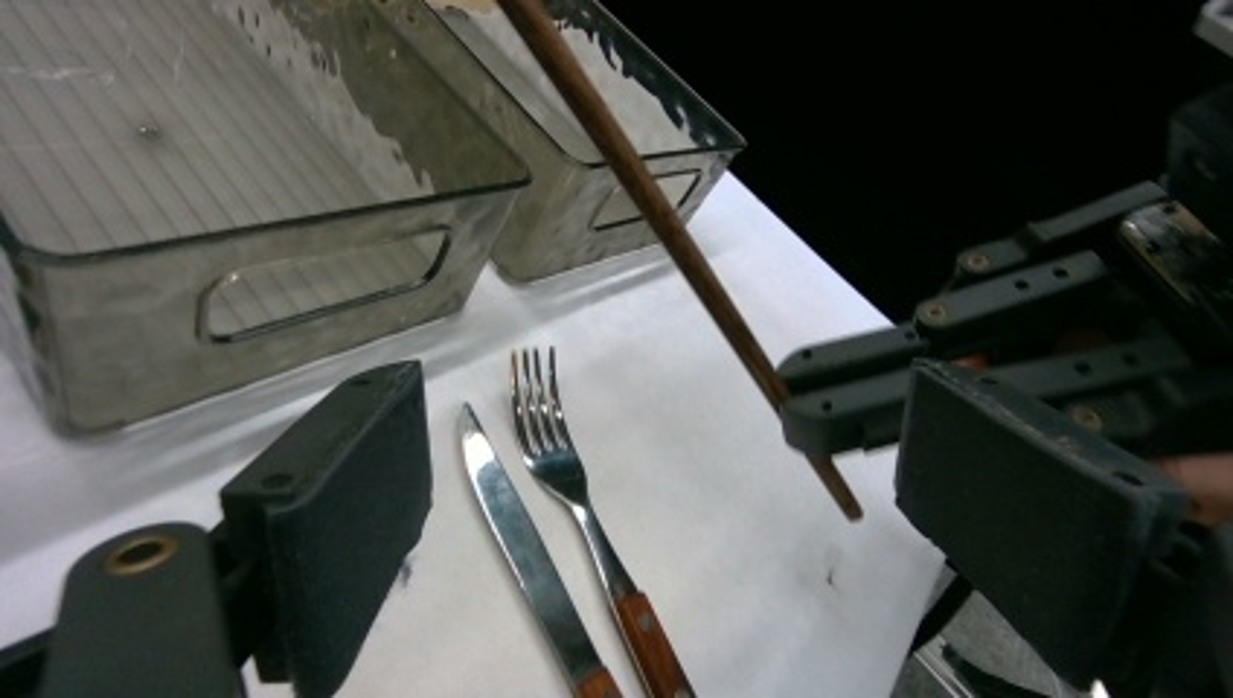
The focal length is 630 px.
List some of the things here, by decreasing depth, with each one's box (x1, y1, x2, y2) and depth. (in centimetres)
clear gray plastic bin: [387, 0, 744, 282], 28.8 cm
fork with wooden handle: [512, 349, 695, 698], 25.5 cm
clear gray plastic bin: [0, 0, 529, 433], 25.2 cm
knife with wooden handle: [459, 404, 622, 698], 21.7 cm

